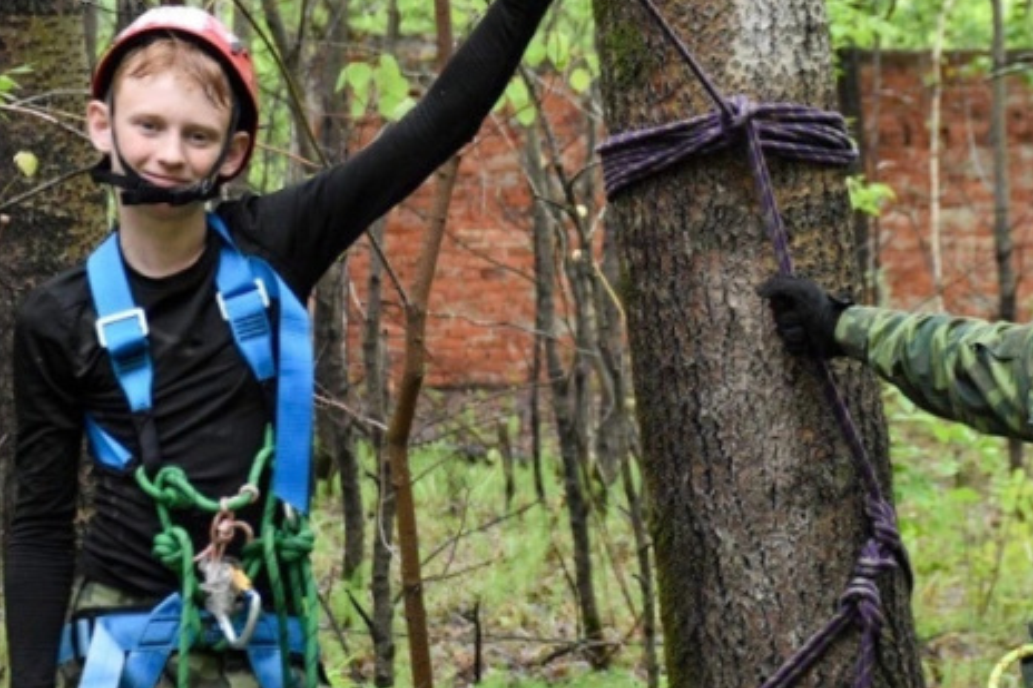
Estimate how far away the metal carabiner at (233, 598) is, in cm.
261.3
